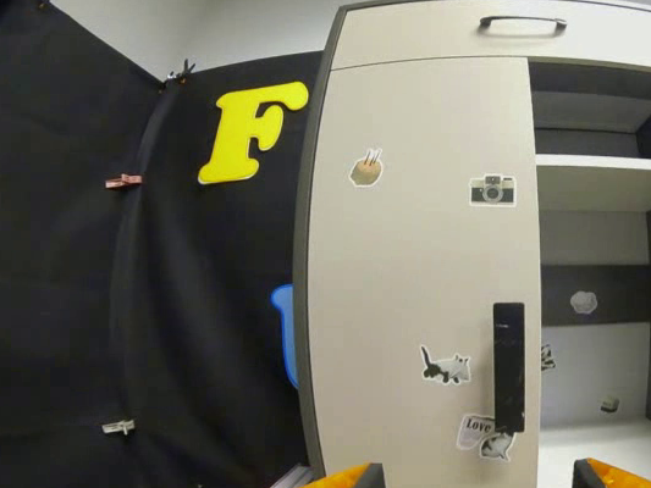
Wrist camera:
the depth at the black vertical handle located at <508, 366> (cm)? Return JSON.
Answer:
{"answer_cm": 31.2}
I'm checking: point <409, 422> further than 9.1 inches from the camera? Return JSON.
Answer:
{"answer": true}
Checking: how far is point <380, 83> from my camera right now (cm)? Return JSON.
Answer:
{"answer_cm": 46.0}
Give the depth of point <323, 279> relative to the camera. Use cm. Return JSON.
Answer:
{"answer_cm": 43.8}
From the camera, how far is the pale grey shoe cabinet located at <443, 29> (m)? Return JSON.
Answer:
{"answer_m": 0.447}
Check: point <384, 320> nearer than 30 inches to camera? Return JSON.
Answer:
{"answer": true}
